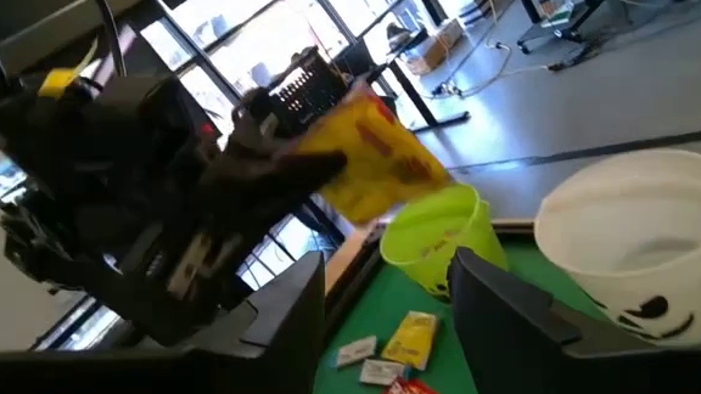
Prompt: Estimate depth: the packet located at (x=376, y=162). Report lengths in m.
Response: About 0.225 metres.

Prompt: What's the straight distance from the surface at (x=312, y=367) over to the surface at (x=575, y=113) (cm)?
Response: About 264.2 centimetres.

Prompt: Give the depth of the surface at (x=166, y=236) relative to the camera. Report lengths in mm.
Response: About 207 millimetres.

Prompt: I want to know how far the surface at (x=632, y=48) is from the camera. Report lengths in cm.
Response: About 242.0 centimetres.

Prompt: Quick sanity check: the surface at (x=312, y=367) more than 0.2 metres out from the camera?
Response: No.

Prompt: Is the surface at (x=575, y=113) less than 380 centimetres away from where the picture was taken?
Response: Yes.

